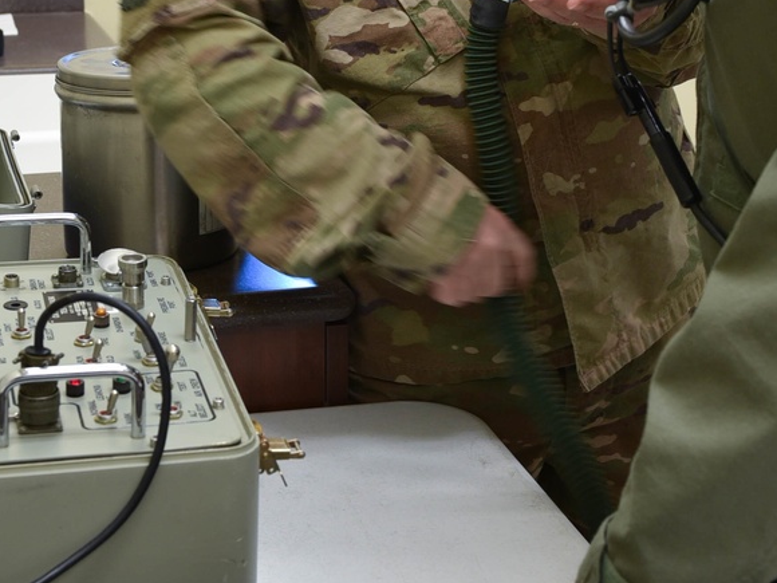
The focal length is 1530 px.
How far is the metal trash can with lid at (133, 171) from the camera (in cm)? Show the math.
Endpoints: (62, 58), (191, 268)
True size ≈ 26.0 cm
Apparent size = √((191 − 62)² + (268 − 58)²) = 246 px
Depth = focal length × true size ÷ apparent size = 1530 × 26.0 ÷ 246 = 161.7 cm
